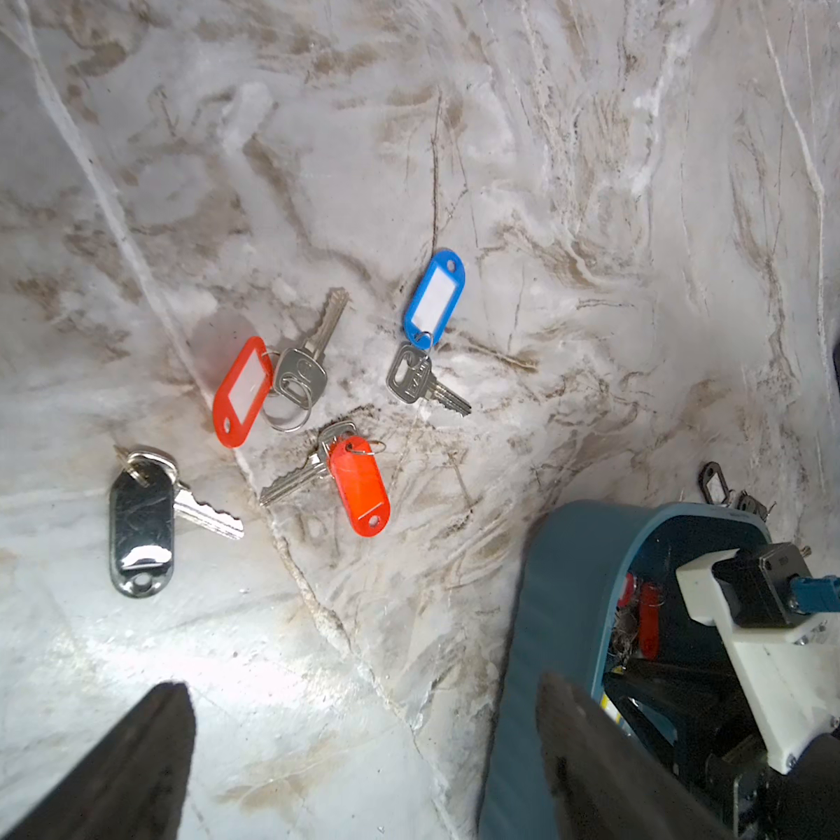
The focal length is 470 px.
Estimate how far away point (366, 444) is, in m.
0.214
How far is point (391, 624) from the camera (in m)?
0.238
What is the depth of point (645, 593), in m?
0.323
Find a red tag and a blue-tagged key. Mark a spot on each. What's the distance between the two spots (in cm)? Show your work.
Red tag: at (241, 395), depth ≈ 17.0 cm
Blue-tagged key: at (446, 278), depth ≈ 22.7 cm
Difference in the image plane ≈ 10.1 cm
Depth difference = 22.7 − 17.0 = 5.7 cm
Distance = √(difference in the image plane² + depth difference²) = √(10.1² + 5.7²) = 11.6 cm
